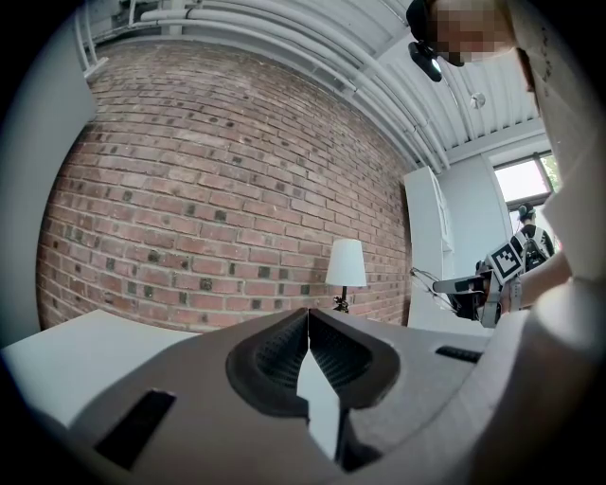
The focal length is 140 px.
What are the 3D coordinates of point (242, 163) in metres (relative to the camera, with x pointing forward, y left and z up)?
(0.498, 0.244, 0.305)

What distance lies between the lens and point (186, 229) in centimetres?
38.4

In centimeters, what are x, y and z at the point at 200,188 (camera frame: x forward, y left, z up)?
(41.5, 36.2, 17.9)

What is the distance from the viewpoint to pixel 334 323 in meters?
0.085

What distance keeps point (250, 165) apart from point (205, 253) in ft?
1.226

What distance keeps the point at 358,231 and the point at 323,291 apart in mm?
390

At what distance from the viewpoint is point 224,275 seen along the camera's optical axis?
0.432 m

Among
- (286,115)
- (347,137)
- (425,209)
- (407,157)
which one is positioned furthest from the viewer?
(407,157)

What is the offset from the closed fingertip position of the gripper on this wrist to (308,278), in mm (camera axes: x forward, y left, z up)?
(474, -6, -108)

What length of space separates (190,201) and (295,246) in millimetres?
420

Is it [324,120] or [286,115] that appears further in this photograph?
[324,120]

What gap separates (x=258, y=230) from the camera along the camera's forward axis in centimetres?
50.6

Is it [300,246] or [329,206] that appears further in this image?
[329,206]

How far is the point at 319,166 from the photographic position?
2.274 feet

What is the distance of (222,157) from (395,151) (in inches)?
69.50

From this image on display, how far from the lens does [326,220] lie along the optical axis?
0.668m

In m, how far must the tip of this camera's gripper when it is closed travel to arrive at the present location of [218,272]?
0.431

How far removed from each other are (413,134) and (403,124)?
0.201 m

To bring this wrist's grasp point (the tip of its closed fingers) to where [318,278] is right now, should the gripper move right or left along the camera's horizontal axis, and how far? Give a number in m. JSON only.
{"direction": "right", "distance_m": 0.053}

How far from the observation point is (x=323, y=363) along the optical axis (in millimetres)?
87

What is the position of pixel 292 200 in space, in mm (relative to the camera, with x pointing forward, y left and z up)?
(590, 53, 170)

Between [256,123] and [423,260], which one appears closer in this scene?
[256,123]

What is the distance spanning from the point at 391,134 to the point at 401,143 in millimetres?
233

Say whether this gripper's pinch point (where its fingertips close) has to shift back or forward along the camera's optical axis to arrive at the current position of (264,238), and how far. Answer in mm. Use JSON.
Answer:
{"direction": "forward", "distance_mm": 405}

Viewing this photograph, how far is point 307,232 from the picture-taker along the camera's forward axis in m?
0.609

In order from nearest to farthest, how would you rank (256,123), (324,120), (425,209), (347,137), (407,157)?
(256,123), (324,120), (347,137), (425,209), (407,157)

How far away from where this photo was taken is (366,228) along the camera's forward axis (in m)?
0.821
